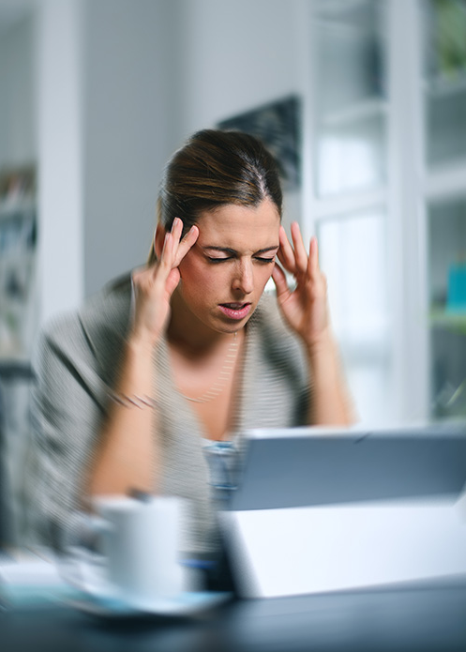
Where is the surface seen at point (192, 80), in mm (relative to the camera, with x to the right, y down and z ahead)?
(-194, -1183, 3667)

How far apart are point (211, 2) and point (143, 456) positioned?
311 centimetres

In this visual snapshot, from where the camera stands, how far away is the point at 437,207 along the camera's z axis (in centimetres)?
243

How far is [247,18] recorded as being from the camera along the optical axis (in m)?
3.37

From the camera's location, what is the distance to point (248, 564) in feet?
2.44

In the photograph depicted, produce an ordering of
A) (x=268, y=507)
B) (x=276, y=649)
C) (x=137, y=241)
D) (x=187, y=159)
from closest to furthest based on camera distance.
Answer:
(x=276, y=649) → (x=268, y=507) → (x=187, y=159) → (x=137, y=241)

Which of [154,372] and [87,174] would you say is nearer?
[154,372]

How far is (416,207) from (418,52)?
50 centimetres

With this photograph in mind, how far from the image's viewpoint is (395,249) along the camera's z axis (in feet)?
8.09

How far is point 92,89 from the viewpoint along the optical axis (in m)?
3.48

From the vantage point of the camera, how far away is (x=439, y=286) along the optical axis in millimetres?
2420

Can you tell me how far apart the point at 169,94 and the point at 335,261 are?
1.52m

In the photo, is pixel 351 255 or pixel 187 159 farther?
pixel 351 255

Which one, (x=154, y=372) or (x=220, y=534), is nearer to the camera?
(x=220, y=534)

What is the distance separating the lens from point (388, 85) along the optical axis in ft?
8.27

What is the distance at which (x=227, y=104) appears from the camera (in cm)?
347

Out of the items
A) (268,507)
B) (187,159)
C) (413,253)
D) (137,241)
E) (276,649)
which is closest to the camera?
(276,649)

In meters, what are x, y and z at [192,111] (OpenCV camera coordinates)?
(-0.19, -1.03, 3.66)

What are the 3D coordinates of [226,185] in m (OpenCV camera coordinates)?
(-0.01, -0.19, 1.02)

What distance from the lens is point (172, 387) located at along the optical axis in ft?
3.58

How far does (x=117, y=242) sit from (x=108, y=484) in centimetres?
259

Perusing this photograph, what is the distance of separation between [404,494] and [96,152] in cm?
292

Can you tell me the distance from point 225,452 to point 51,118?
9.34 ft
